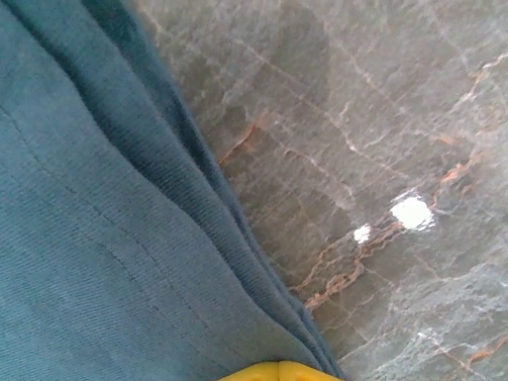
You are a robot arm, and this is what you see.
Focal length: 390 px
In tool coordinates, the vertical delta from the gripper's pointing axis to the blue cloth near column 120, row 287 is 3.2 centimeters up.
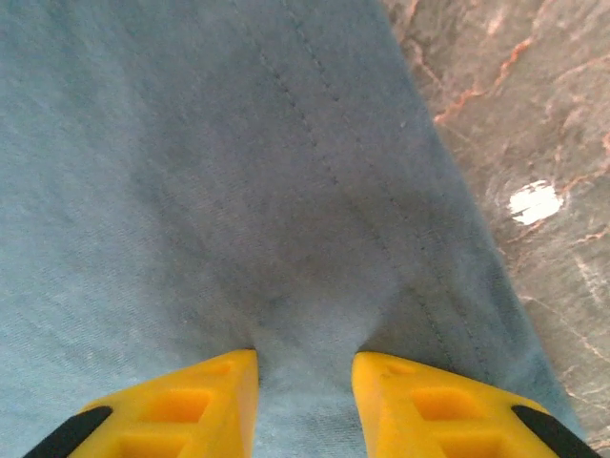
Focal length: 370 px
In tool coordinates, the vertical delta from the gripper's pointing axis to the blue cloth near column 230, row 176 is 4.9 centimeters up.
